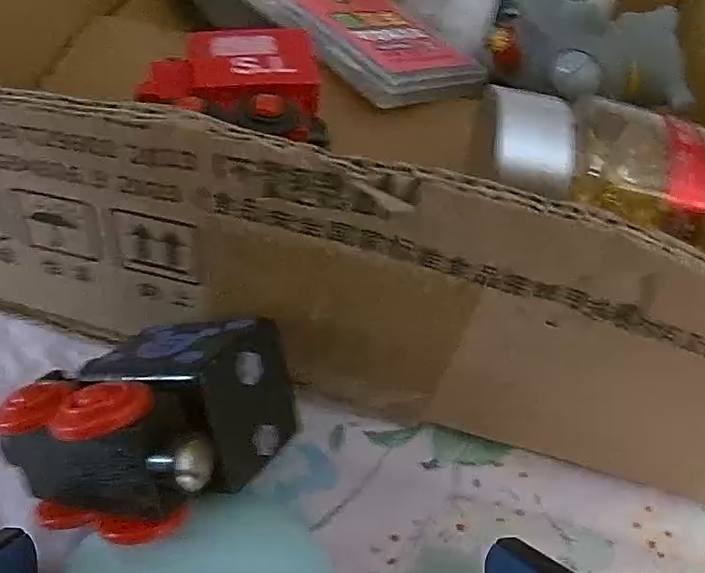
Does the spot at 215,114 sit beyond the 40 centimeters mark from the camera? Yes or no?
no

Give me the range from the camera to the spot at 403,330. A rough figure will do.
14 centimeters

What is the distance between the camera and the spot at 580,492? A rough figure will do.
17 centimeters

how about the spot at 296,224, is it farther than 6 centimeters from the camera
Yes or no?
yes

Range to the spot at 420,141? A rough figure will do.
22 centimeters

